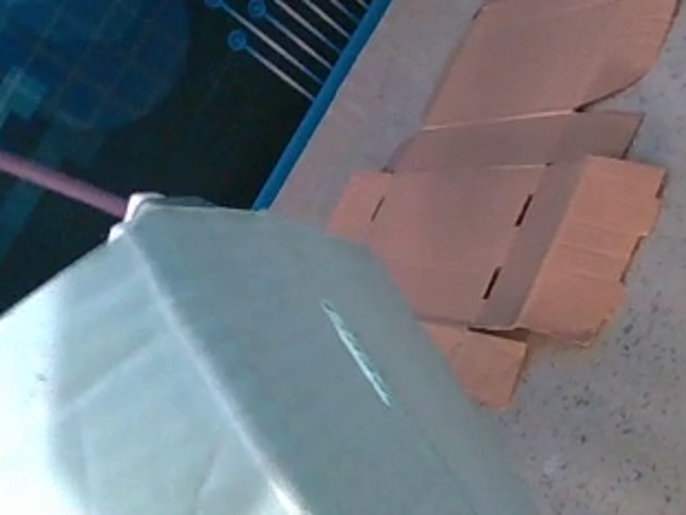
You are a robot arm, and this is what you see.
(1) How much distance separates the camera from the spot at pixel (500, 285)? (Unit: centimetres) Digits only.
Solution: 46.3
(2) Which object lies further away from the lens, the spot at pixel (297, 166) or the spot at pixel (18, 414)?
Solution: spot at pixel (297, 166)
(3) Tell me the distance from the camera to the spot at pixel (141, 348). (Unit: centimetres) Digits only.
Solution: 11.1
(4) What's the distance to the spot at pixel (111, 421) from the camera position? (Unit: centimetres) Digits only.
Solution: 11.2
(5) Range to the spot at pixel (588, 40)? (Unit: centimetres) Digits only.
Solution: 52.5
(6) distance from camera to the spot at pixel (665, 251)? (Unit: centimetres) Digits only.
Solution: 39.5
